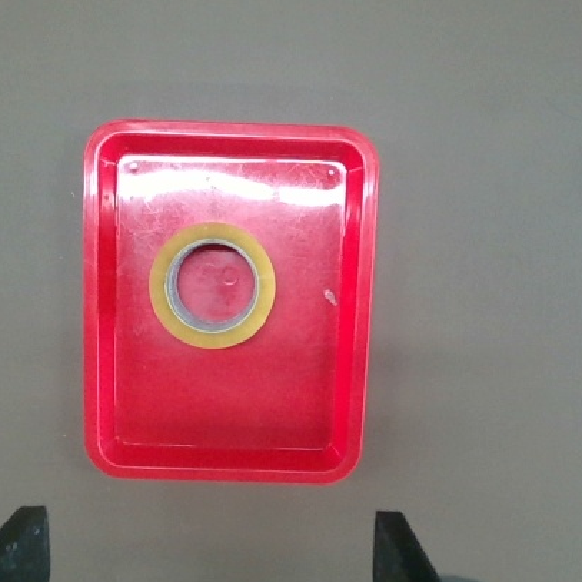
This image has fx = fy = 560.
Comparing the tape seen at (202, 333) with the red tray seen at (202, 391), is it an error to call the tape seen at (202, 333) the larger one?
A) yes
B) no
A
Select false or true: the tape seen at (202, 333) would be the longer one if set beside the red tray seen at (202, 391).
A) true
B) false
B
